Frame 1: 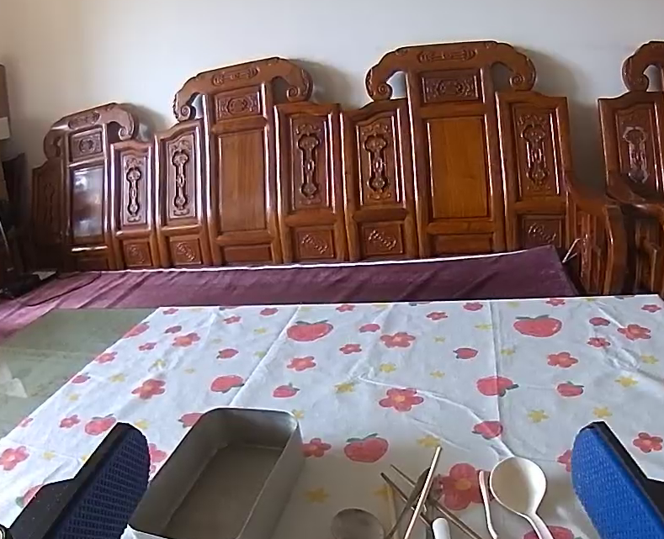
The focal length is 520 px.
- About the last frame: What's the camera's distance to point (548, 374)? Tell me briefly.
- Close to 2.1 ft.
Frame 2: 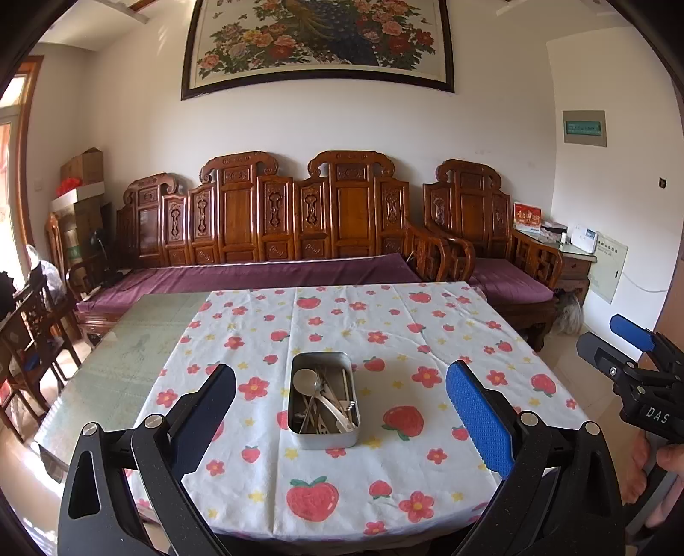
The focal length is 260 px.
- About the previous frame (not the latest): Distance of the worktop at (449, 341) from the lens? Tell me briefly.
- Roughly 2.6 ft from the viewpoint.
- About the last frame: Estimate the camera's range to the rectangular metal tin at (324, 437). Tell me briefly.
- 1.2 ft from the camera.
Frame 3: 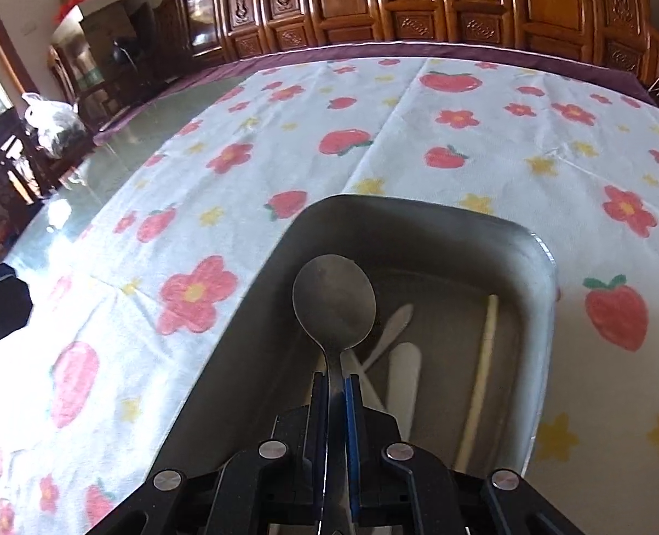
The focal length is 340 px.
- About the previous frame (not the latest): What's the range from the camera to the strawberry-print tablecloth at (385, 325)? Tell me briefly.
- Looks like 2.4 ft.
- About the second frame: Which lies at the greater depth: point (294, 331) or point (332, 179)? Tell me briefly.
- Point (332, 179) is the more distant one.
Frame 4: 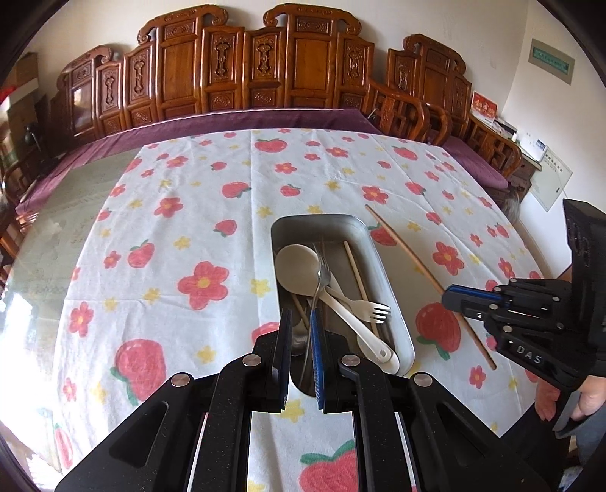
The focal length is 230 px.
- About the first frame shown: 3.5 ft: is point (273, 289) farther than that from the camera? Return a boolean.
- true
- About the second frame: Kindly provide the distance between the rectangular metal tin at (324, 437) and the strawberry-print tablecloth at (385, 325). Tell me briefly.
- About 1.4 ft, straight-line.
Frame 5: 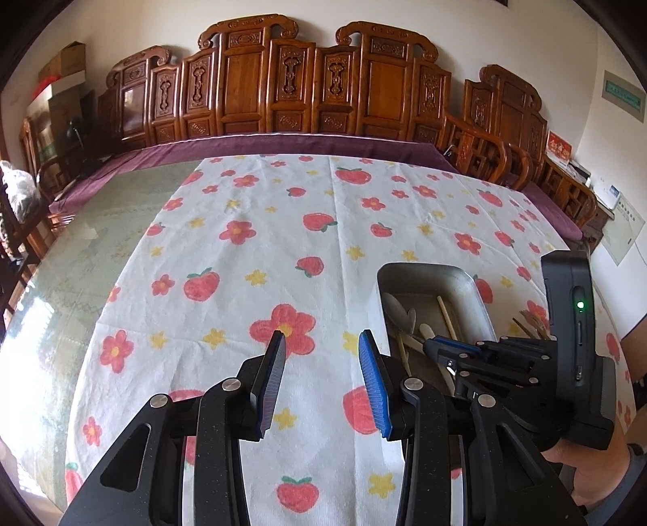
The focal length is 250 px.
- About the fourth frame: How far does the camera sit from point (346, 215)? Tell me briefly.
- Approximately 1.0 ft.
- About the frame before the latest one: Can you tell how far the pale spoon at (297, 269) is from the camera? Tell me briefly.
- Roughly 0.9 ft from the viewpoint.
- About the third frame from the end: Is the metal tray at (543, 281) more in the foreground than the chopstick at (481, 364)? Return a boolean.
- true
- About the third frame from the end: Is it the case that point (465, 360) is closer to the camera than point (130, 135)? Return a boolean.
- true
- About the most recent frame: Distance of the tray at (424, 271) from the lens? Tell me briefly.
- I'd estimate 0.9 ft.
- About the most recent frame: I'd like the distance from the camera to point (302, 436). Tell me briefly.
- Around 0.6 ft.
